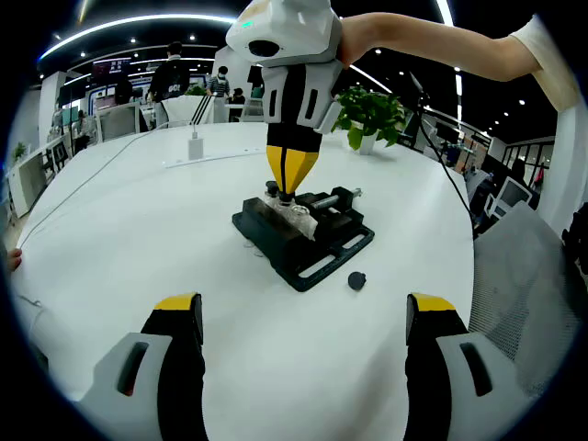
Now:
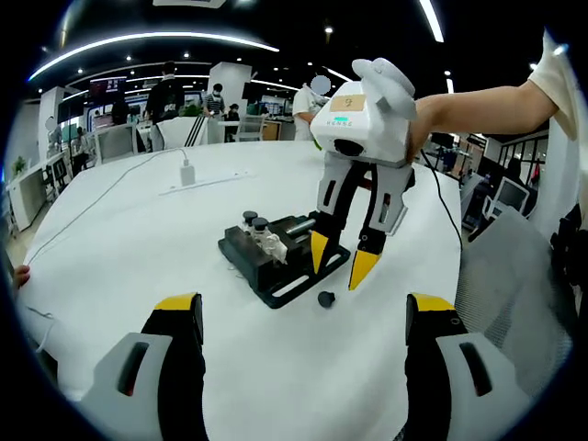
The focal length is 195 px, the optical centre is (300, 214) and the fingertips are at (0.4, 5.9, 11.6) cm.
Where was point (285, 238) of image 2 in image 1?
[313, 212]
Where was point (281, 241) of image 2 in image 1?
[310, 214]
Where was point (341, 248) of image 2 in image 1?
[364, 228]
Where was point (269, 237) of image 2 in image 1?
[297, 210]
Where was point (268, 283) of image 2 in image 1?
[293, 262]
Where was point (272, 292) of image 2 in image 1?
[298, 272]
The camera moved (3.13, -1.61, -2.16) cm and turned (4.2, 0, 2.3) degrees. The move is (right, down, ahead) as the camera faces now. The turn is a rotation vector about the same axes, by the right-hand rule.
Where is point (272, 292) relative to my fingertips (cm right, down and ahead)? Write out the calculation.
Same point in image 1: (298, 272)
Lens distortion: small
Corrected for the turn = (298, 272) rotated by (-4.2, 0, -2.3) degrees = (301, 288)
Disparity in x = 301 - 272 = 29 px
Pixels from centre = 301 - 300 = 1 px
Depth = (focal length × move right - pixels from centre × move ahead) / disparity = (195 × 3.13 - 1 × (-2.16)) / 29 = (610.35 - (-2.16)) / 29 = 612.51 / 29 = 21.1 cm
Right of the camera ≈ -3.2 cm
Down from the camera ≈ 9.1 cm
Offset = (right, down, depth) - fingertips = (-3.2, 9.1, 21.1) - (0.4, 5.9, 11.6) = (-3.6, 3.2, 9.5) cm
Between the fingers? no
